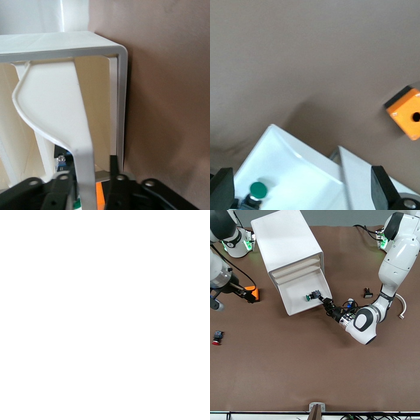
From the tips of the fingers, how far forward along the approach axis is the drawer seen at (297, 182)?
Roughly 31.3 cm.
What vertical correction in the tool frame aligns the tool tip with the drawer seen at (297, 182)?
Down: 18.3 cm.
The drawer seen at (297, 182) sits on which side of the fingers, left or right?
Left.
